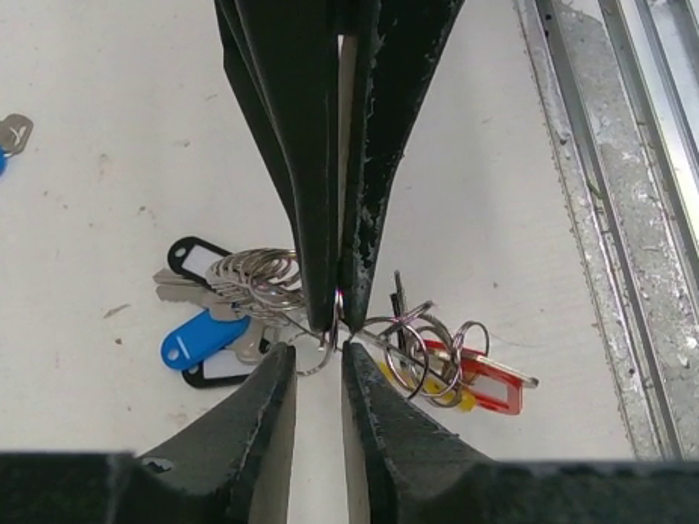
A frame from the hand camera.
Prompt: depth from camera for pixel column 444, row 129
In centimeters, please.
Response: 30.2 cm

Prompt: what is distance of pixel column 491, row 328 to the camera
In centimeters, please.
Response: 27.4 cm

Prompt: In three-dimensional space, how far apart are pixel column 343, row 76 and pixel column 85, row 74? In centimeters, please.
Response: 29.1 cm

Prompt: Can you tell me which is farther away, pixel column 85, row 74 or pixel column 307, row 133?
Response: pixel column 85, row 74

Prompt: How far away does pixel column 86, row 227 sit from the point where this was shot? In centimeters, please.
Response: 32.0 cm

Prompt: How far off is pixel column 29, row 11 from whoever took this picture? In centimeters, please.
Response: 36.6 cm

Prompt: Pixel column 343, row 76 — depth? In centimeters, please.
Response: 11.3 cm

